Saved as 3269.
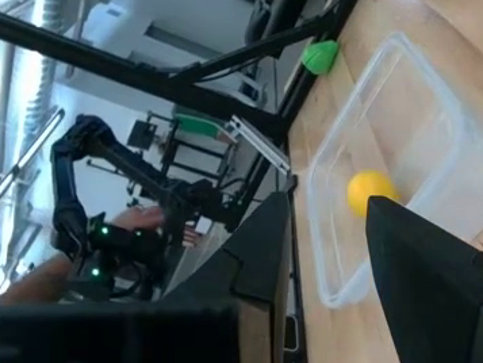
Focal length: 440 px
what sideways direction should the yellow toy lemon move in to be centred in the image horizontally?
left
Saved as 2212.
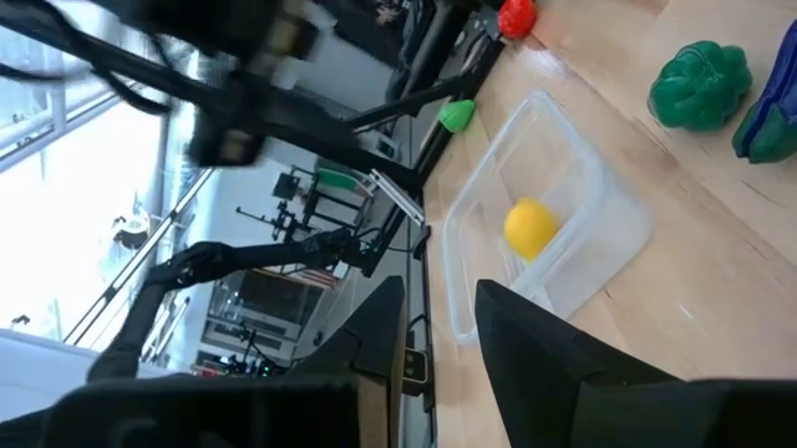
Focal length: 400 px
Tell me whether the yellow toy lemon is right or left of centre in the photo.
right
